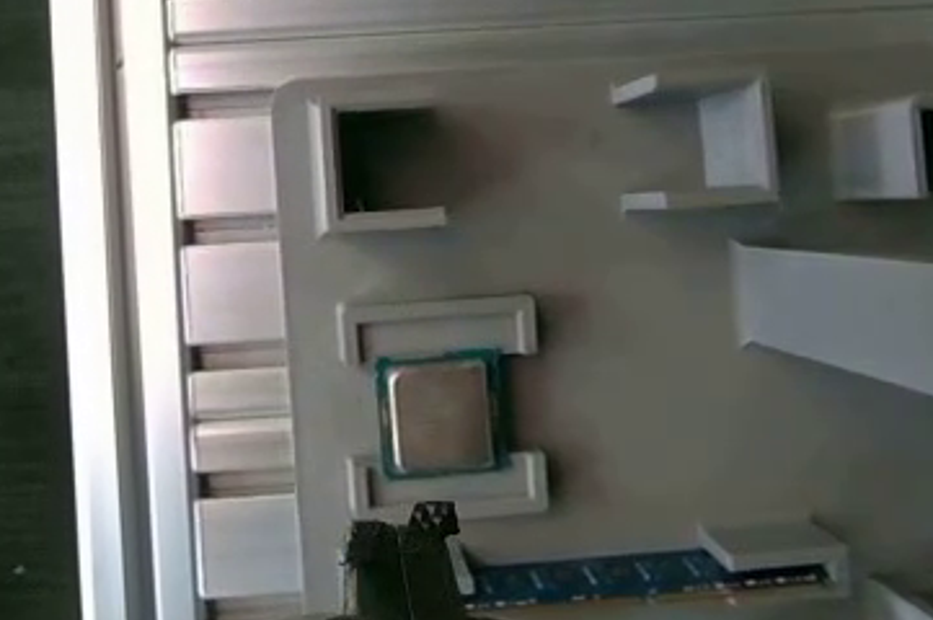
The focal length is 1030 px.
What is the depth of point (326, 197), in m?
0.282
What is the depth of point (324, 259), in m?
0.319
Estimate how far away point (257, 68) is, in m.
0.329
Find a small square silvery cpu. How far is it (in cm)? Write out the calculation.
Location: (435, 401)
Opposite edges: (382, 420), (500, 411)
Size in pixels = √((500 - 382)² + (420 - 411)²) = 118 px
Actual size ≈ 3.6 cm
Depth = focal length × actual size / size in pixels = 1030 × 3.6 / 118 = 31.4 cm
